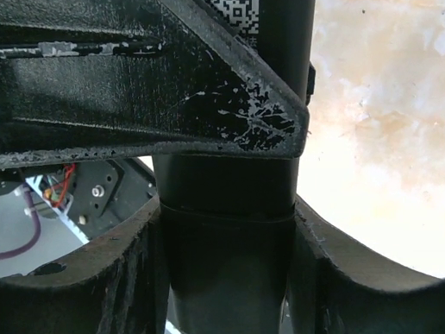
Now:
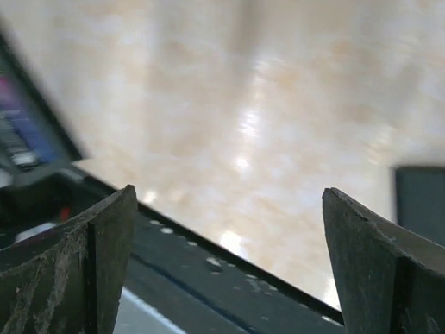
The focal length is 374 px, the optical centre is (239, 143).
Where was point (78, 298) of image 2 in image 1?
on the gripper
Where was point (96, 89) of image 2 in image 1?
hidden
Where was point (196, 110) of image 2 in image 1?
hidden
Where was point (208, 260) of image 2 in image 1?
hidden
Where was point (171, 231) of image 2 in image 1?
hidden
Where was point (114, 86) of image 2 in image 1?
hidden
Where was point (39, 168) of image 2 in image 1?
moved
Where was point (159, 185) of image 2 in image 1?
hidden
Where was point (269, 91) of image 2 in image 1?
[369, 129]
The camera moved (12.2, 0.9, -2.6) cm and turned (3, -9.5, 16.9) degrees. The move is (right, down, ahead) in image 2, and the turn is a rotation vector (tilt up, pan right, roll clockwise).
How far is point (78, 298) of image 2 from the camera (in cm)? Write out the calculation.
In image 1: it moves with the camera, so can't triangulate
Estimated depth ≈ 9.2 cm
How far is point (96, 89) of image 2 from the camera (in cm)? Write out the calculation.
In image 1: hidden, so can't triangulate
Estimated depth ≈ 41.9 cm
